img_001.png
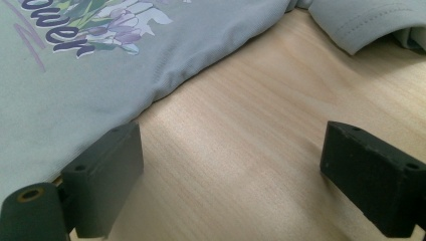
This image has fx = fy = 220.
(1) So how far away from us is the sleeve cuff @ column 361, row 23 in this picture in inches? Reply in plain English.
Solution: In this image, the depth of the sleeve cuff @ column 361, row 23 is roughly 4.7 inches.
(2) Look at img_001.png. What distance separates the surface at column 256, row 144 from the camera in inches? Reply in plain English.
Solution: The depth of the surface at column 256, row 144 is 4.2 inches.
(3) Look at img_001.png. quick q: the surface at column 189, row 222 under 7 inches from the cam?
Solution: Yes.
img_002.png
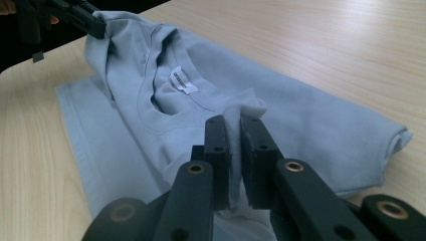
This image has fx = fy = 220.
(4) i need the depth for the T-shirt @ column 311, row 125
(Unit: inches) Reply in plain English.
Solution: The camera is separated from the T-shirt @ column 311, row 125 by 7.3 inches.
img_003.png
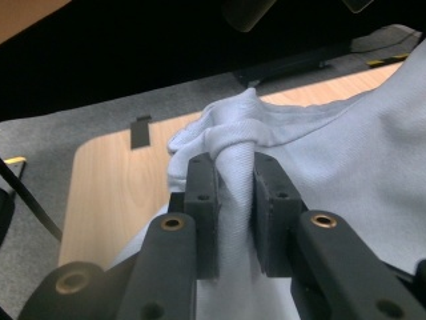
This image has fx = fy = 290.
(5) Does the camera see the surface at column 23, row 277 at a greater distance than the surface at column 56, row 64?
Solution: No.
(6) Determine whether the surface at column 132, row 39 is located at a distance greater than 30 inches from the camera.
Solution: Yes.
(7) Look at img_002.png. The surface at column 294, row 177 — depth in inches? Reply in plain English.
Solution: From where the picture was taken, the surface at column 294, row 177 is about 2.6 inches away.
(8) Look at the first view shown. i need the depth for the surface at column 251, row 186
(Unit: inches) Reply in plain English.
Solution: The depth at the surface at column 251, row 186 is 3.8 inches.
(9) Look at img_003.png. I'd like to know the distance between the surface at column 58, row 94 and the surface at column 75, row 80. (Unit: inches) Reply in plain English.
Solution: The segment joining the surface at column 58, row 94 and the surface at column 75, row 80 has a length of 4.2 inches.
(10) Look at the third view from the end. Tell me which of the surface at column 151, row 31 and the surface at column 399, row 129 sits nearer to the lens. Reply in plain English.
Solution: In the depth comparison of the surface at column 151, row 31 and the surface at column 399, row 129, the closer one is the surface at column 399, row 129.
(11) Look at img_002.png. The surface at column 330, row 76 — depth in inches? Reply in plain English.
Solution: Seen from the camera, the surface at column 330, row 76 lies at a depth of 9.6 inches.
